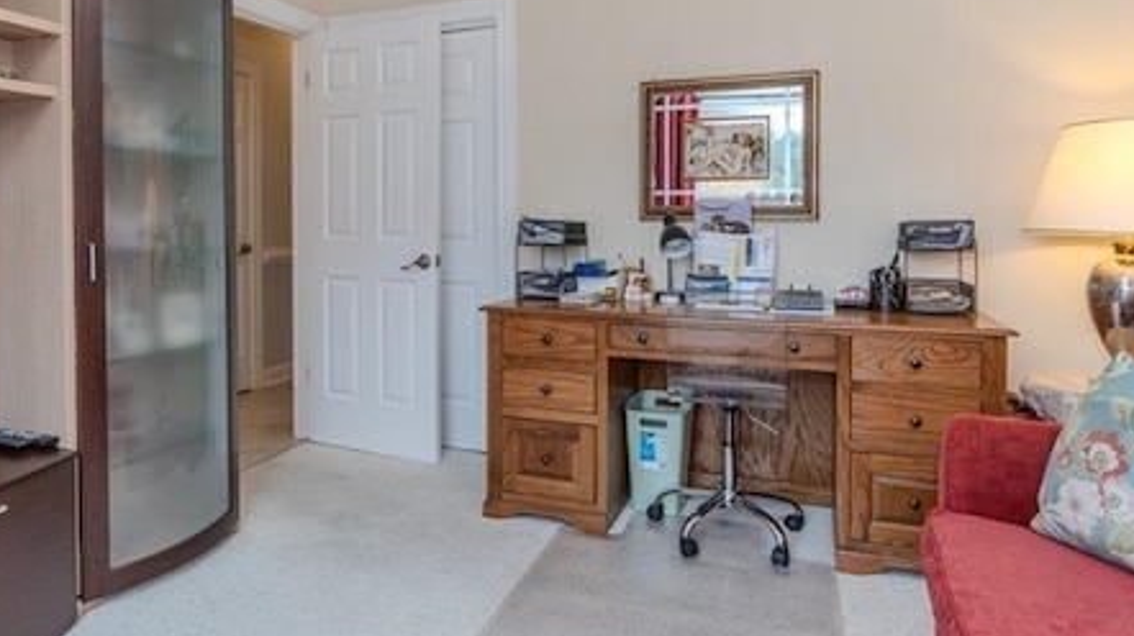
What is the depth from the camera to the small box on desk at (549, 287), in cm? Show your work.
Edge pixels: (515, 285), (576, 285)
Actual size across the line of sight ≈ 24.7 cm
Apparent size = 576 − 515 = 61 px
Focal length ≈ 750 px
Distance from the camera = focal length × actual size / apparent size = 750 × 24.7 / 61 = 303.7 cm
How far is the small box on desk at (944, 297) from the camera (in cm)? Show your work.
Edge pixels: (904, 296), (975, 297)
Actual size across the line of sight ≈ 24.2 cm
Apparent size = √((975 − 904)² + (297 − 296)²) = 71 px
Distance from the camera = focal length × actual size / apparent size = 750 × 24.2 / 71 = 255.6 cm
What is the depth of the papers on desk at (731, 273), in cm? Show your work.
Edge pixels: (685, 284), (776, 284)
Actual size across the line of sight ≈ 35.2 cm
Apparent size = 776 − 685 = 91 px
Distance from the camera = focal length × actual size / apparent size = 750 × 35.2 / 91 = 290.1 cm
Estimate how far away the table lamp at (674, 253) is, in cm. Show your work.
Edge pixels: (672, 213), (672, 294)
Actual size across the line of sight ≈ 32.3 cm
Apparent size = 294 − 213 = 81 px
Distance from the camera = focal length × actual size / apparent size = 750 × 32.3 / 81 = 299.1 cm
